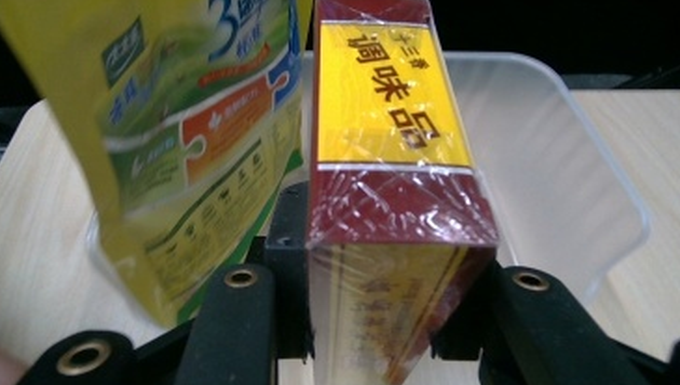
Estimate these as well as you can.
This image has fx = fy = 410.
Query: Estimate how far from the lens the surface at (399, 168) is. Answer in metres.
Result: 0.061 m, roughly.
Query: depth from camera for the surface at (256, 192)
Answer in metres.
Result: About 0.206 m from the camera.
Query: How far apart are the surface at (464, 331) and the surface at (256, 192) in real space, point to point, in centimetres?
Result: Somewhere around 14.6 cm.
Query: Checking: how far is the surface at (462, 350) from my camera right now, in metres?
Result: Maybe 0.081 m.
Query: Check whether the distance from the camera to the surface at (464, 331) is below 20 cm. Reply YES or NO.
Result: YES
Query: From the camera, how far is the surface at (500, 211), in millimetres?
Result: Somewhere near 291 mm.
